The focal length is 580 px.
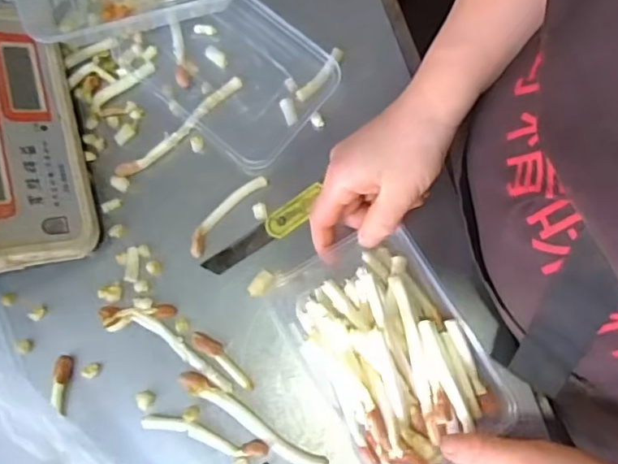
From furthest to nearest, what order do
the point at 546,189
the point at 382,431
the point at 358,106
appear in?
the point at 358,106, the point at 382,431, the point at 546,189

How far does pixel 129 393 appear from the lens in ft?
1.453

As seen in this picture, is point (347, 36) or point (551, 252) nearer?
point (551, 252)

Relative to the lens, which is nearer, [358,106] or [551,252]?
[551,252]

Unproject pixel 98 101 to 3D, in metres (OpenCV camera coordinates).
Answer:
(-0.171, -0.106, 0.483)

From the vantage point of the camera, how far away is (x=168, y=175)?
1.542ft

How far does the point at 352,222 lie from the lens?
16.40 inches

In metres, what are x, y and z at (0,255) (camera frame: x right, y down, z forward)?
(-0.208, 0.016, 0.404)

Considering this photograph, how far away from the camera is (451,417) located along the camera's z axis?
370 millimetres

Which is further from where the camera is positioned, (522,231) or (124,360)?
(124,360)

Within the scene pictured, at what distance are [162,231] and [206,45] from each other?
159 mm

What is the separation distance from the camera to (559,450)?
317mm

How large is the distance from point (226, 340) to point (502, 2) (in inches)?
11.85

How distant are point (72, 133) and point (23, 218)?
8.0cm

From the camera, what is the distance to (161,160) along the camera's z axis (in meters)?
0.472

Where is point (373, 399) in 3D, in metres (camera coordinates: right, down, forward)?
(0.043, 0.111, 0.382)

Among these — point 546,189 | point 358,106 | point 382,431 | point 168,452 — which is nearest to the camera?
point 546,189

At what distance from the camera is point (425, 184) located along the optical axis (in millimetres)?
364

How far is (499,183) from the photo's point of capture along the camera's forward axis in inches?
12.91

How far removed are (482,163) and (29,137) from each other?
0.327 m

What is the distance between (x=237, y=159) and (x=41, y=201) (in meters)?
0.145

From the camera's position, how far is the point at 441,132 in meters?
0.349

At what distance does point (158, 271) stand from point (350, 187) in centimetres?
17.4
